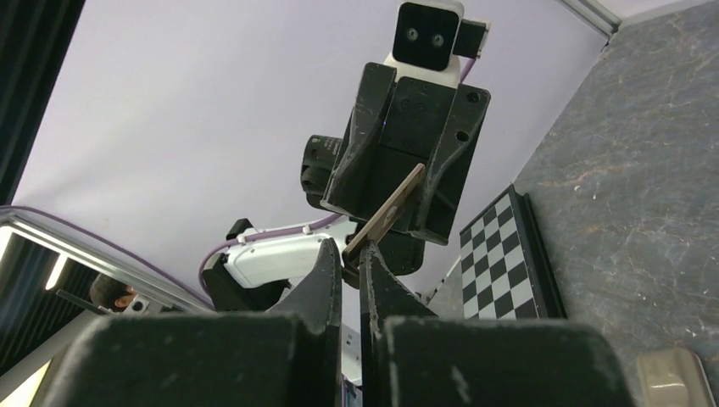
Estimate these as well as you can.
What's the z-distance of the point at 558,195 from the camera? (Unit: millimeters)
617 mm

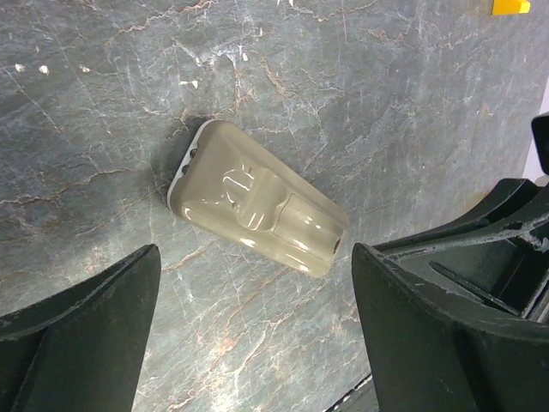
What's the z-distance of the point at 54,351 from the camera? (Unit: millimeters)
70 mm

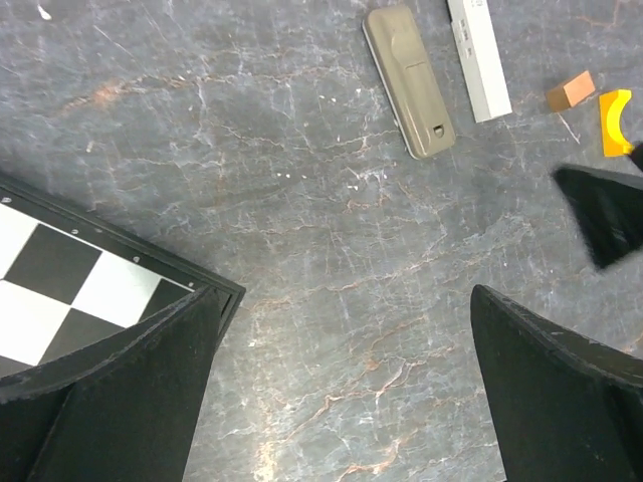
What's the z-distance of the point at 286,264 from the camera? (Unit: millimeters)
343 mm

